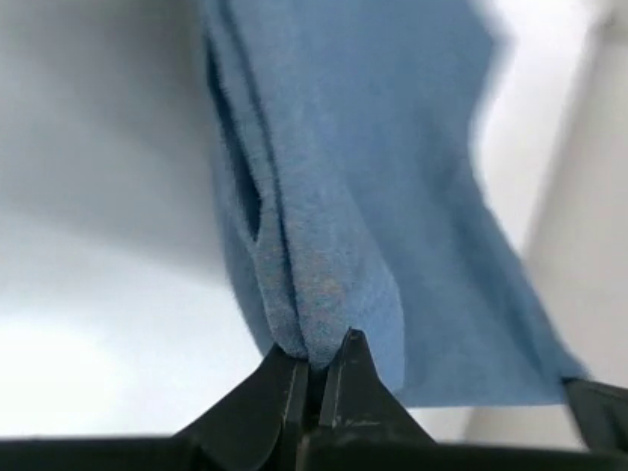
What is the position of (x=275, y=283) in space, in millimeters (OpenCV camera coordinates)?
(-9, 11, 134)

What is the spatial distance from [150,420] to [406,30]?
0.334 metres

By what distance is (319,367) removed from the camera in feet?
0.390

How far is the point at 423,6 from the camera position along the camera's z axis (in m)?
0.467

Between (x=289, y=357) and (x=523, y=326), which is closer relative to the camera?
(x=289, y=357)

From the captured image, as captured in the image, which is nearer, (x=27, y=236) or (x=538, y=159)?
(x=27, y=236)

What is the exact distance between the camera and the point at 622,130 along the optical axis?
32.14 inches

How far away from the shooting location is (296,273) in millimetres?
134

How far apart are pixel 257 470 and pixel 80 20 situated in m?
0.272

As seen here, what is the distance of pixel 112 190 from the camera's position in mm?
317

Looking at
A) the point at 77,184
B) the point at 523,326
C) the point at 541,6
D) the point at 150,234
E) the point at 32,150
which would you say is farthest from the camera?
the point at 541,6

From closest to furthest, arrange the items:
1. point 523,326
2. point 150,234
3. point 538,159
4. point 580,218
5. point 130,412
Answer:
1. point 150,234
2. point 130,412
3. point 523,326
4. point 538,159
5. point 580,218

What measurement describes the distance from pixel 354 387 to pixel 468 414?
80.8 centimetres

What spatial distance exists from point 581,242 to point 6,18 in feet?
2.542

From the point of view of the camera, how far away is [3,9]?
0.854ft

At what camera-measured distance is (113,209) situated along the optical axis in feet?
1.054

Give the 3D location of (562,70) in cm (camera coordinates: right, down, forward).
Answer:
(31.1, -20.7, 73.7)

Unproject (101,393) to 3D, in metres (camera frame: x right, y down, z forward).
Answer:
(-0.126, 0.094, 0.353)

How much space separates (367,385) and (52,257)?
0.248 metres

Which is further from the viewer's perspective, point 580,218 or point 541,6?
point 580,218

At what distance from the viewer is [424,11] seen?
0.469 m

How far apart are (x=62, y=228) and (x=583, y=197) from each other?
0.744 metres

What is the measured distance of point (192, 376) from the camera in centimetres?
40.2
